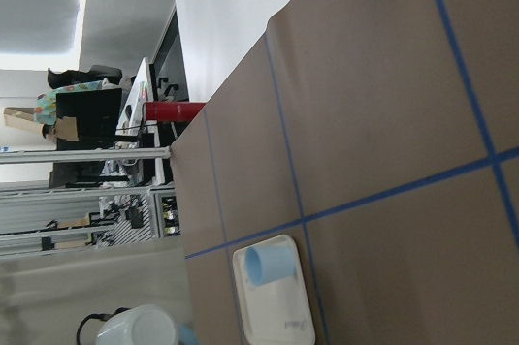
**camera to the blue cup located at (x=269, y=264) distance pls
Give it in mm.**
Approximately 819 millimeters.

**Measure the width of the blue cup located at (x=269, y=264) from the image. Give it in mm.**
Approximately 67 millimeters.

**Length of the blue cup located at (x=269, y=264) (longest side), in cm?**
Approximately 9.5 centimeters.

